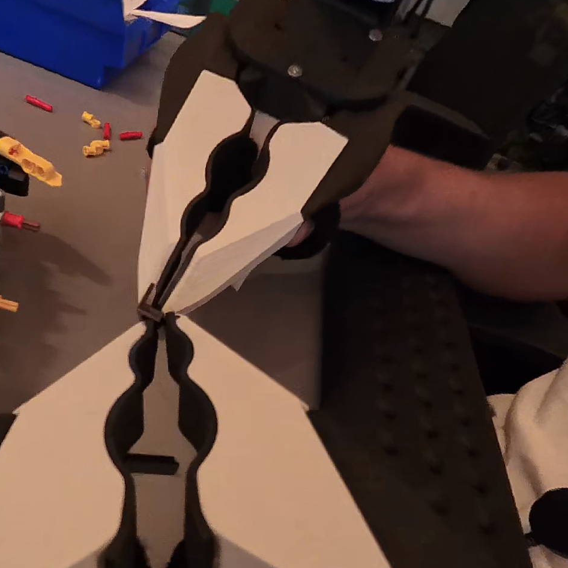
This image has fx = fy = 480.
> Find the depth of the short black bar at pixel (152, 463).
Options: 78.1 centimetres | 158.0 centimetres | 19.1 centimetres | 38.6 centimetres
19.1 centimetres
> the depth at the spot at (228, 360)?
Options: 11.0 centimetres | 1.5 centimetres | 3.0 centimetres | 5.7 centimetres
11.0 centimetres
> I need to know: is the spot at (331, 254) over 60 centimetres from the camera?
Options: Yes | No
No
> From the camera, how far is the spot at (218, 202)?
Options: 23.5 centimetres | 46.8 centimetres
23.5 centimetres
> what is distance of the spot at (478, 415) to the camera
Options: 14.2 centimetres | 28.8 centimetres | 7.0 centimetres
28.8 centimetres
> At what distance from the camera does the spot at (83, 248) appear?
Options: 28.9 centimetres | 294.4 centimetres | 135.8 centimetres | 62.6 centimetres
28.9 centimetres
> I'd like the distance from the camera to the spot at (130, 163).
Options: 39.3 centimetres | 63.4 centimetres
39.3 centimetres
